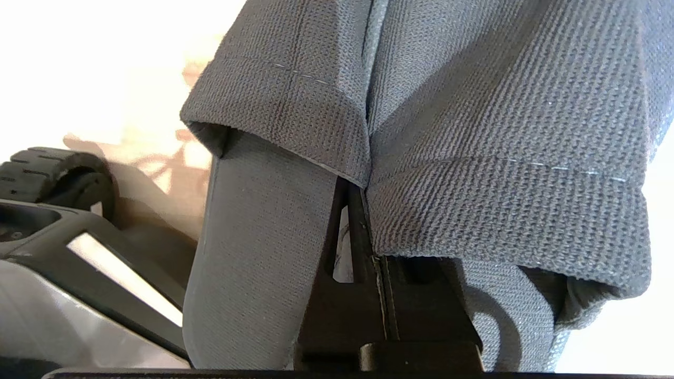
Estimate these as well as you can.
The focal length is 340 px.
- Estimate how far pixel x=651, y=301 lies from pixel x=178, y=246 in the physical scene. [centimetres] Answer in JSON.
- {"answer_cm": 73.0}
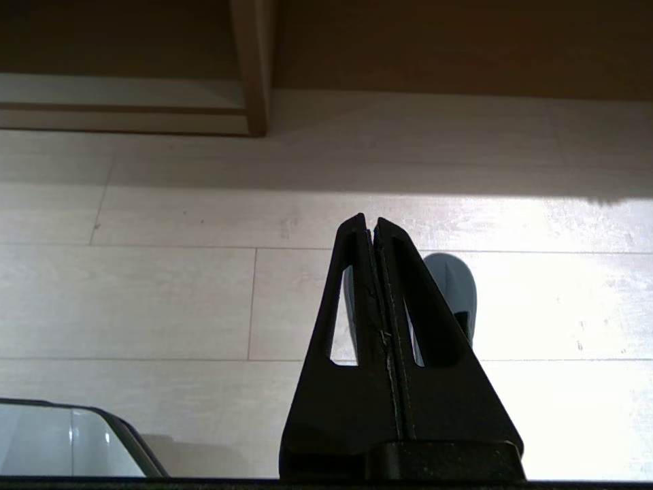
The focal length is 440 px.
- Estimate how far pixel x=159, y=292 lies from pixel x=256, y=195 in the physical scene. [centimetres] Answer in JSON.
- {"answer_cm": 24.2}
